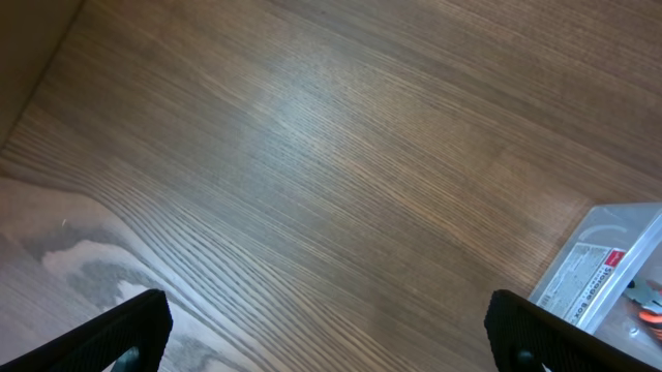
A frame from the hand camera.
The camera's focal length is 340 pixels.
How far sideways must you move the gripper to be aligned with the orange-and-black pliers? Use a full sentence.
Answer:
I need to move sideways to line up with the orange-and-black pliers, and the move is 0.274 m right.
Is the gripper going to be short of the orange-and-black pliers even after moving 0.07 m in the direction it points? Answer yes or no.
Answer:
Yes.
